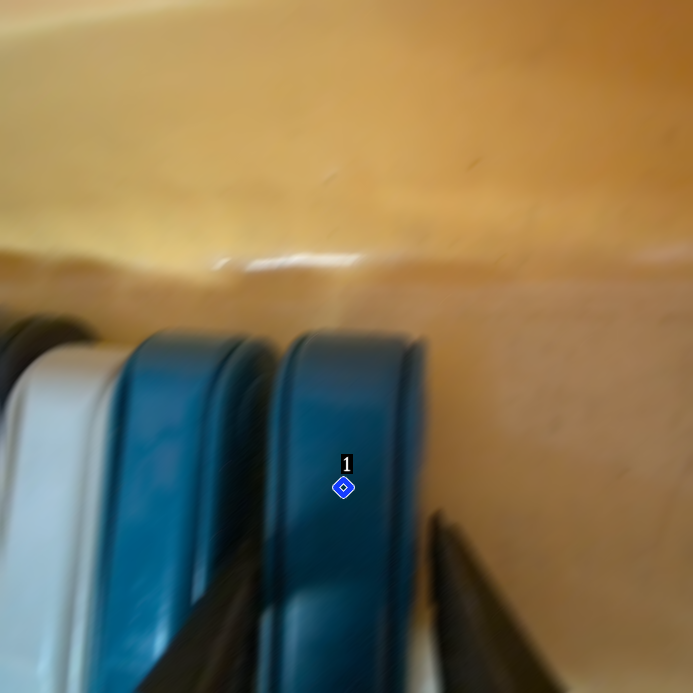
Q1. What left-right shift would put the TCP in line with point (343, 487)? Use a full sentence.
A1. The horizontal offset in the image from the tool tip to point (343, 487) is 0.004 m to the left.

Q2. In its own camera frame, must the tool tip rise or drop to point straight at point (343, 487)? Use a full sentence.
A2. For pointing at point (343, 487), the required shift in the wrist image is up.

